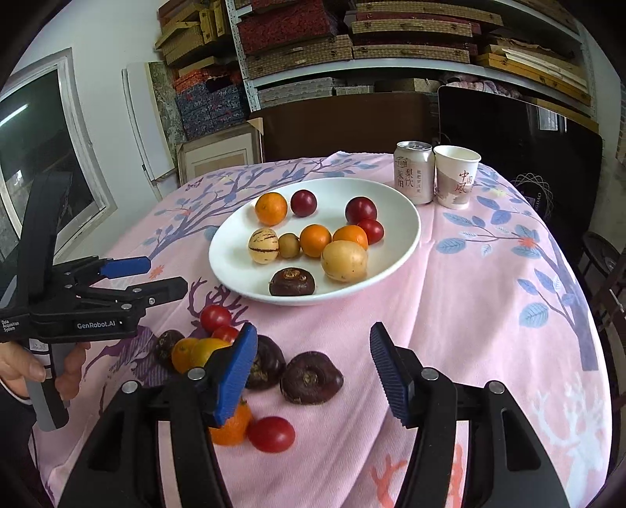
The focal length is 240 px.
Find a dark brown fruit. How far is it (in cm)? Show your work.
Pixel: (292, 281)
Endpoints: (269, 282), (314, 282)
Size in pixels = 314 - 269 = 45 px
Actual size ≈ 4.2 cm
Distance from the camera = focal length · actual size / size in pixels = 240 · 4.2 / 45 = 22.4 cm
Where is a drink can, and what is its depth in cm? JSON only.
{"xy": [414, 172], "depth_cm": 30.4}
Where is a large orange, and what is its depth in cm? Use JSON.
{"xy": [271, 208], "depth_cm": 32.7}
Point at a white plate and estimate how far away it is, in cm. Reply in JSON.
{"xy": [407, 235], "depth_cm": 24.9}
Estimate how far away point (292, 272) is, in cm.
22.4
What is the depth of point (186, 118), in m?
1.24
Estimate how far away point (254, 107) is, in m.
1.07
